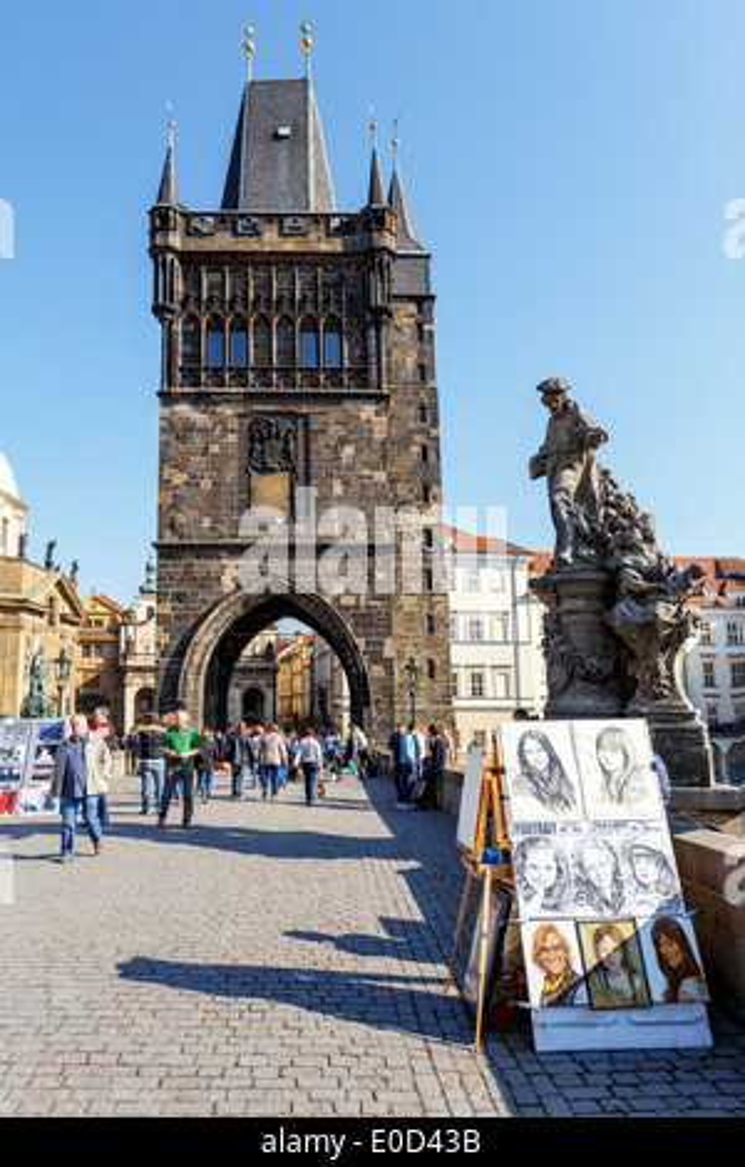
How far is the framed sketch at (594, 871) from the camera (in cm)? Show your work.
Edges: (594, 836), (600, 915)
Real size ≈ 35.1 cm
Apparent size = √((600 - 594)² + (915 - 836)²) = 79 px
Focal length ≈ 870 px
Depth = focal length · real size / apparent size = 870 · 35.1 / 79 = 386.5 cm
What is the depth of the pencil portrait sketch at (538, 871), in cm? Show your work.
Edges: (540, 836), (540, 915)
Real size ≈ 34.7 cm
Apparent size = 915 - 836 = 79 px
Depth = focal length · real size / apparent size = 870 · 34.7 / 79 = 382.1 cm
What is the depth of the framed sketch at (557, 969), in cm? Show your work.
Edges: (550, 921), (556, 1006)
Real size ≈ 35.4 cm
Apparent size = √((556 - 550)² + (1006 - 921)²) = 85 px
Depth = focal length · real size / apparent size = 870 · 35.4 / 85 = 362.3 cm
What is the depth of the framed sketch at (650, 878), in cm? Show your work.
Edges: (647, 842), (647, 915)
Real size ≈ 32.3 cm
Apparent size = 915 - 842 = 73 px
Depth = focal length · real size / apparent size = 870 · 32.3 / 73 = 384.9 cm
